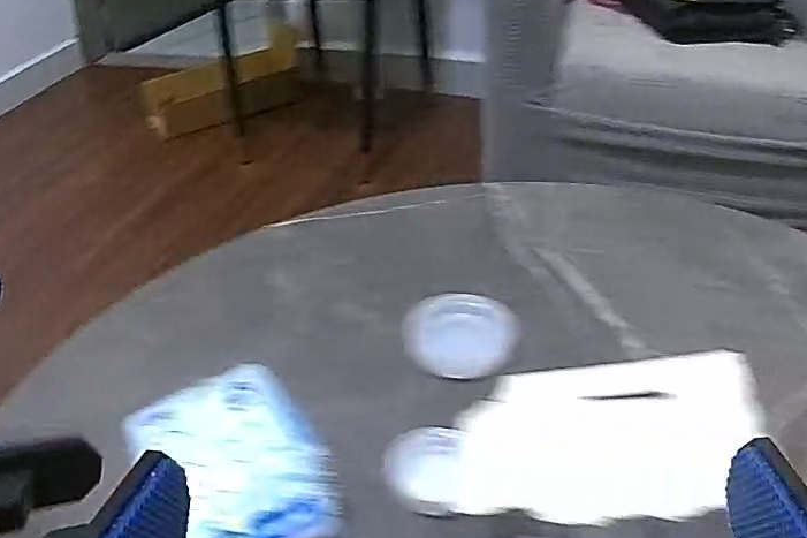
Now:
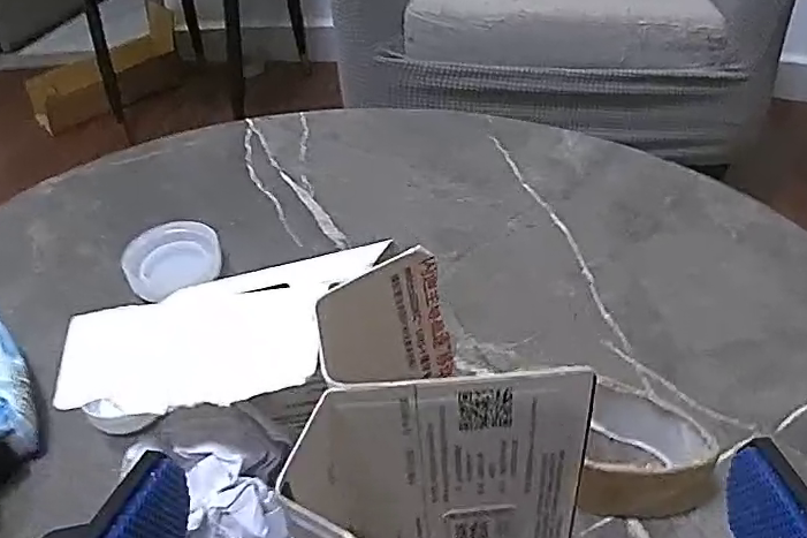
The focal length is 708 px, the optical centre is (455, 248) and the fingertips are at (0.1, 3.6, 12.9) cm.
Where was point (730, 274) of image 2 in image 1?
out of view
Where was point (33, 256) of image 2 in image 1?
[285, 311]
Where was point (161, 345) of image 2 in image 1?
[559, 453]
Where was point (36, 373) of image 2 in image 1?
[340, 462]
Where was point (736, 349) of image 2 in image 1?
out of view
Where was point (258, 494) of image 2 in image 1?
out of view
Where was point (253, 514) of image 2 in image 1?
out of view
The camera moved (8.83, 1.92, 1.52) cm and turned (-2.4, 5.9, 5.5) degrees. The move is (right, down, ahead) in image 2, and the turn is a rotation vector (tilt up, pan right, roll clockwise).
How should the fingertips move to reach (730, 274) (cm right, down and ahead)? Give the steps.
In image 1: out of view, so can't triangulate
Depth by eye ≈ 26.1 cm
Right of the camera ≈ 10.7 cm
Down from the camera ≈ 1.0 cm
From the fingertips = (right, down, depth) − fingertips = (10.7, 1.0, 26.1) − (0.1, 3.6, 12.9) = (10.6, -2.6, 13.2) cm
Between the fingers? no
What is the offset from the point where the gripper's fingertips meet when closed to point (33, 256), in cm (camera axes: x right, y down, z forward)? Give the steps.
In image 1: (285, 311)
Lens distortion: too large to triangulate
Depth by eye ≈ 28.0 cm
Right of the camera ≈ -19.1 cm
Down from the camera ≈ 0.4 cm
From the fingertips = (right, down, depth) − fingertips = (-19.1, 0.4, 28.0) − (0.1, 3.6, 12.9) = (-19.2, -3.2, 15.1) cm
Between the fingers? no
